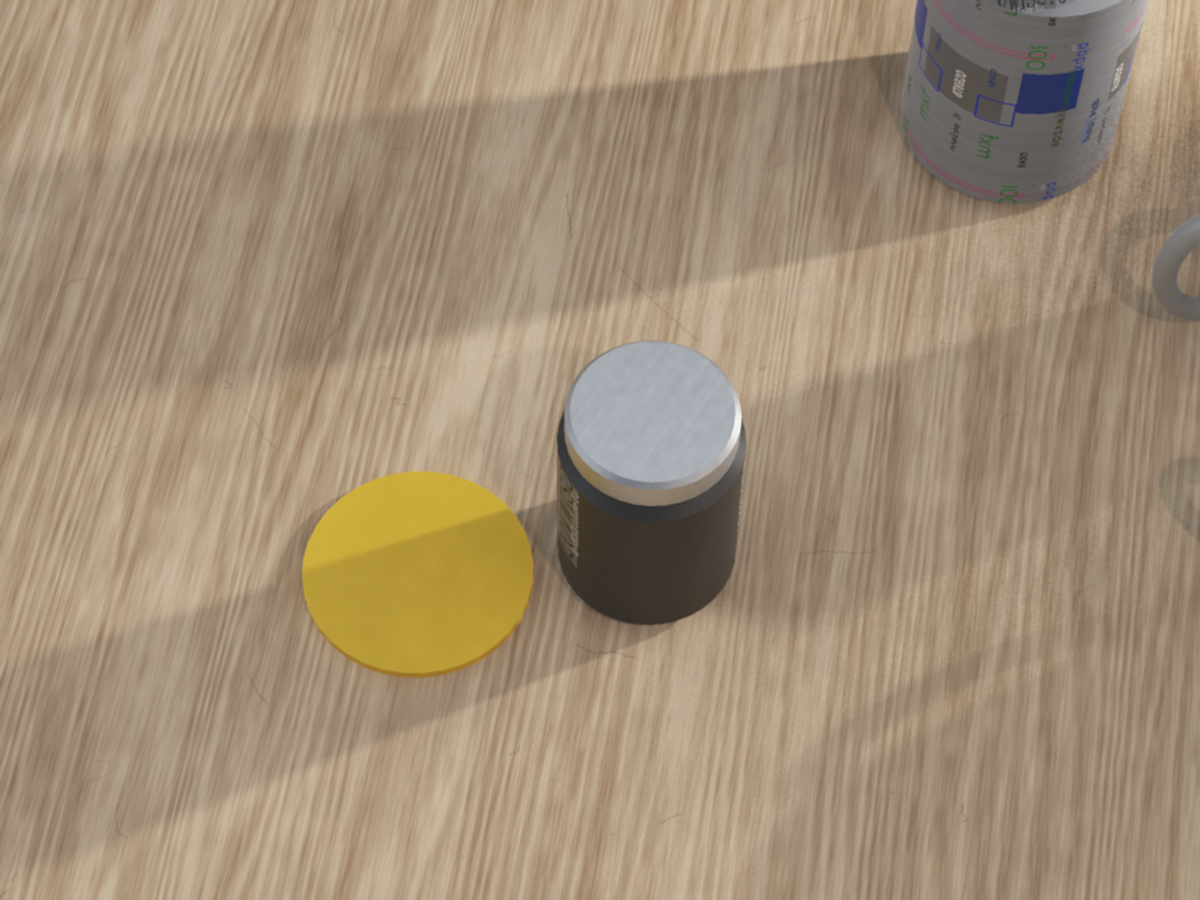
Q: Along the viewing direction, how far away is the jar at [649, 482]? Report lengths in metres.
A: 1.064
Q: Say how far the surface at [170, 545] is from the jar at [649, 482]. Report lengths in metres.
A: 0.211
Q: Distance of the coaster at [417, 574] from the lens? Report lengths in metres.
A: 1.157
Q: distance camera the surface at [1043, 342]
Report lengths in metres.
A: 1.220
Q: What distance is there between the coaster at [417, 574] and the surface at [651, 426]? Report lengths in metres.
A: 0.132
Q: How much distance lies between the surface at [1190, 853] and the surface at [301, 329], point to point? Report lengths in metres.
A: 0.404
